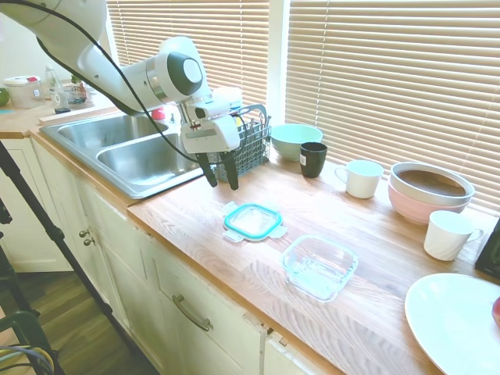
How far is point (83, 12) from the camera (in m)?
0.380
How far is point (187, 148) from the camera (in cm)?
80.0
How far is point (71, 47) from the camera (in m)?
0.421
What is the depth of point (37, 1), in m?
0.344
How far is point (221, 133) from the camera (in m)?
0.648
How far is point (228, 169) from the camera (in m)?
0.713
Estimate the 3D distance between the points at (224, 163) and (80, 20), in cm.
39.1
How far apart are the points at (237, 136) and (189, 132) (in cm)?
15.6
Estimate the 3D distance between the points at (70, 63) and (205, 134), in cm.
30.1
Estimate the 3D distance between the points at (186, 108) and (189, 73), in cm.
9.8
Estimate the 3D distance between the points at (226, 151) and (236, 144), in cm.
3.6
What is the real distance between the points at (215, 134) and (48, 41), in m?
0.338
